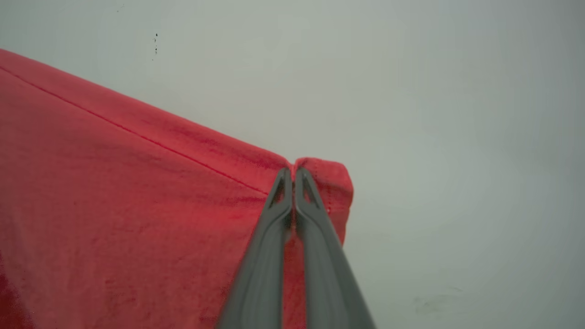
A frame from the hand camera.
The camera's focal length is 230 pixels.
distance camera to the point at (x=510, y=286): 422mm
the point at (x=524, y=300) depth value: 426mm
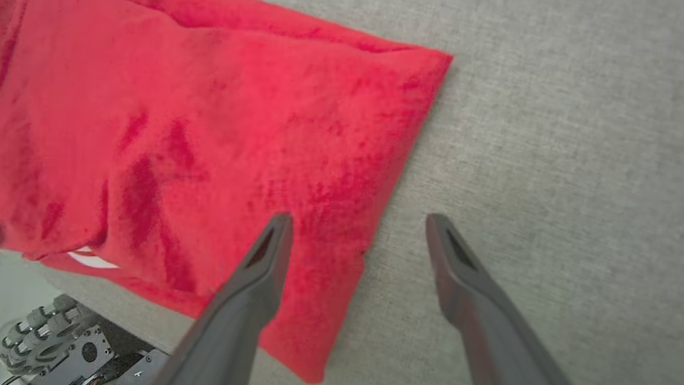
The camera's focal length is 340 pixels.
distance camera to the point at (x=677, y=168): 125mm
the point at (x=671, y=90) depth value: 128mm
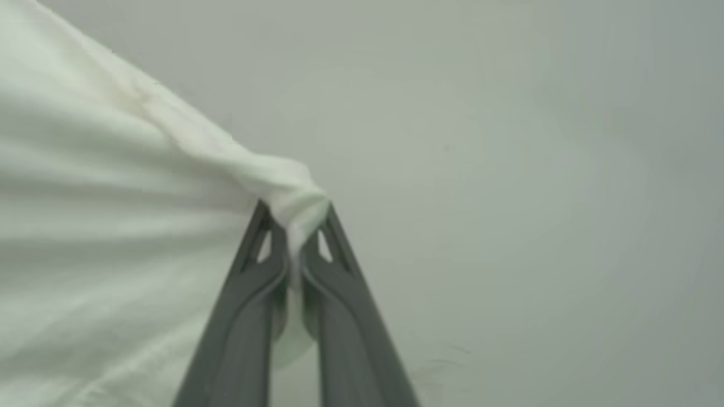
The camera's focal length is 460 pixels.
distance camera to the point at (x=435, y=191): 477mm
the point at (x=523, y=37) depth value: 431mm
